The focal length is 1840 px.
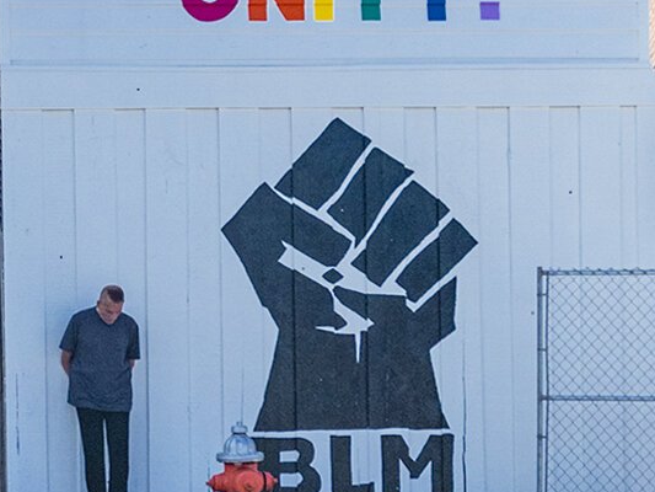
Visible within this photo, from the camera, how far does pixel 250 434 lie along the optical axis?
1339cm

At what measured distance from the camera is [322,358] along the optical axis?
13537 mm

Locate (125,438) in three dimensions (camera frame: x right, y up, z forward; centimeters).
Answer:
(-143, -137, 1303)

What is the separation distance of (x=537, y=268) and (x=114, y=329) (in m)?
3.13

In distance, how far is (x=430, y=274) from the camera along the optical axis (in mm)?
13634

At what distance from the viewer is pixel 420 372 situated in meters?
13.6

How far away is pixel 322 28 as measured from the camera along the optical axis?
13.7 meters

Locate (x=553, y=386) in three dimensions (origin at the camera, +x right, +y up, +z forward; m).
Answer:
(1.65, -1.03, 13.61)

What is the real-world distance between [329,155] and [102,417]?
8.38 feet

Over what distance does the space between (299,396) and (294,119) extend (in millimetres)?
2037

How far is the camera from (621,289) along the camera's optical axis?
45.2 feet

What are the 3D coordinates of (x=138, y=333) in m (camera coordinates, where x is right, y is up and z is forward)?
(-1.36, -0.63, 13.18)

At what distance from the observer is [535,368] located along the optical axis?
45.0 ft

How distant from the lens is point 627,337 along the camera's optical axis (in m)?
13.7

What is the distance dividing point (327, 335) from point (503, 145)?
6.31 ft

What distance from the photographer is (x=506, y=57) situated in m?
13.8

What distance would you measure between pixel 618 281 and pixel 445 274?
129 centimetres
